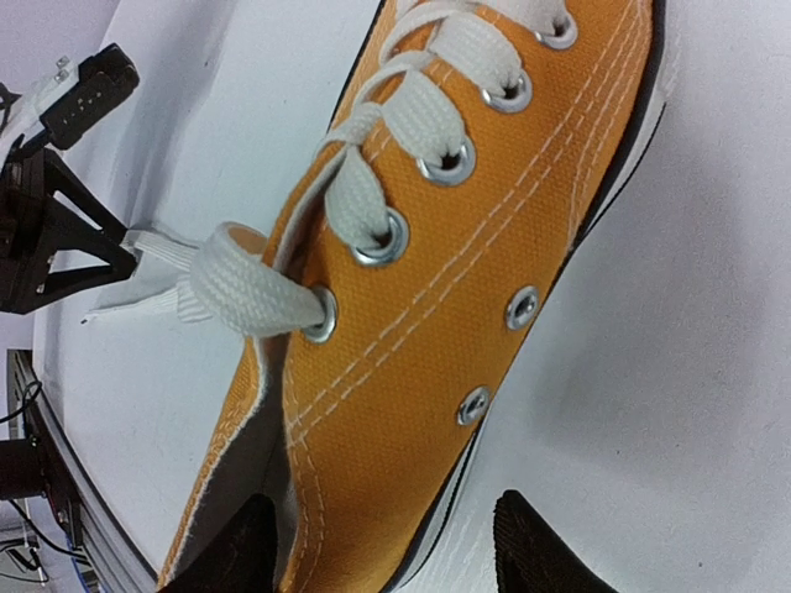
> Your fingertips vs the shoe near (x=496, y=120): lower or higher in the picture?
lower
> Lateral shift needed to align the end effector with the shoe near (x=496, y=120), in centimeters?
1.5 to the right
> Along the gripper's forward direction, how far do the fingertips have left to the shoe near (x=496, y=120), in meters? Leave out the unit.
0.007
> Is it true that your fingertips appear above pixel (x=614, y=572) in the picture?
yes
